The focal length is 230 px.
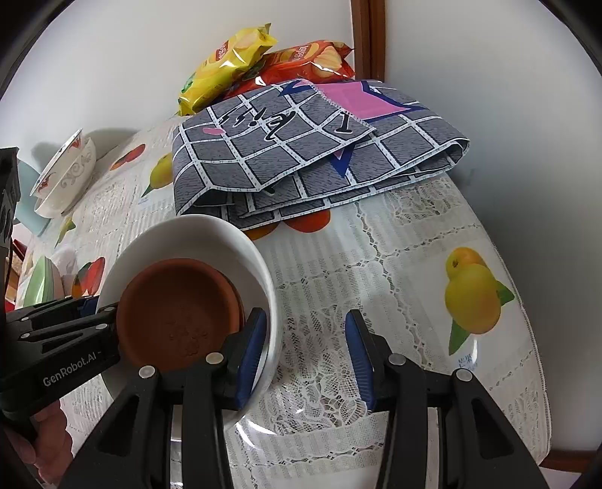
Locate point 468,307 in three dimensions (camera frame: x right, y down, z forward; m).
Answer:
(0.109, 0.035, 0.125)

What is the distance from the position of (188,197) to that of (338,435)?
179 mm

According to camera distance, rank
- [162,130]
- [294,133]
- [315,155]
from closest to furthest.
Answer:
[315,155]
[294,133]
[162,130]

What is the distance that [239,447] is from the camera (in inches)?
4.21

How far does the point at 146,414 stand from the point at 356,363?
8.3cm

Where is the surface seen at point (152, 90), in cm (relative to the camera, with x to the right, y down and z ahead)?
(-31.5, -34.0, 30.1)

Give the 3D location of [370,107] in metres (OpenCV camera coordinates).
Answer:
(0.065, -0.151, 0.193)

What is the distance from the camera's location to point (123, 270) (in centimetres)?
11.5

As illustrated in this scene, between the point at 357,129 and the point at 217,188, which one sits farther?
the point at 357,129

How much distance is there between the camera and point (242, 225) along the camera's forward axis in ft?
0.547

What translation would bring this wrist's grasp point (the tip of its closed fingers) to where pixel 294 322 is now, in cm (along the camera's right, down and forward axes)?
(-0.9, 0.6, 1.7)

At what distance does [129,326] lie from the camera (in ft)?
0.324

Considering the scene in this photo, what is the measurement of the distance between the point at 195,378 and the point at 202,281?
0.070 m

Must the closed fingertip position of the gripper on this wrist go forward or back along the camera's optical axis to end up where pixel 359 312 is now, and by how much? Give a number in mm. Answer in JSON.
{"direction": "back", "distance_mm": 20}

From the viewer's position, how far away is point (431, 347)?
4.72 inches

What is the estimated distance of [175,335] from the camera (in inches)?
4.44

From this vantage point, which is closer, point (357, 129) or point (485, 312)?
point (485, 312)

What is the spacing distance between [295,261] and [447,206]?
0.138 metres

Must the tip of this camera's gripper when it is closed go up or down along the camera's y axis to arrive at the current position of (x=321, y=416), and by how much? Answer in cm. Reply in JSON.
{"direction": "down", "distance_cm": 5.8}

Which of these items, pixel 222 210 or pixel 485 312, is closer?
pixel 485 312

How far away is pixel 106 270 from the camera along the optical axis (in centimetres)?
18.3

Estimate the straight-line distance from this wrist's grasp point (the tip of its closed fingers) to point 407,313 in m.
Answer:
0.064

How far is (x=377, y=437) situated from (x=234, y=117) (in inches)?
11.90

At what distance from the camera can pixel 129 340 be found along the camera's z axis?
0.309ft

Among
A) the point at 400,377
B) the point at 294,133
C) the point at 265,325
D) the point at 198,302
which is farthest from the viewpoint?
the point at 294,133

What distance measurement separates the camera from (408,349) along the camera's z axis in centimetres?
12.3

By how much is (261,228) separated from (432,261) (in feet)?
0.433
